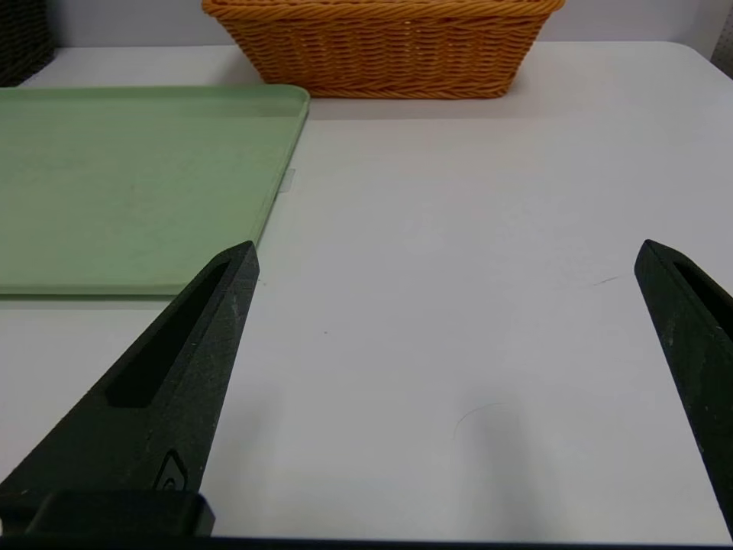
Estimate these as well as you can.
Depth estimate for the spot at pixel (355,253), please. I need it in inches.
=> 11.5 in from the camera.
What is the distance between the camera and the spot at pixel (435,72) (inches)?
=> Estimated at 16.8 in.
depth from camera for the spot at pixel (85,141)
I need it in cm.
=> 41.2 cm from the camera.
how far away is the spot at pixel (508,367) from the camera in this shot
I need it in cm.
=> Close to 22.2 cm.
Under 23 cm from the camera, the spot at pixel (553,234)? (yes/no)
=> No
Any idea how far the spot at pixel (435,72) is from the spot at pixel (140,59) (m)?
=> Approximately 0.347 m.
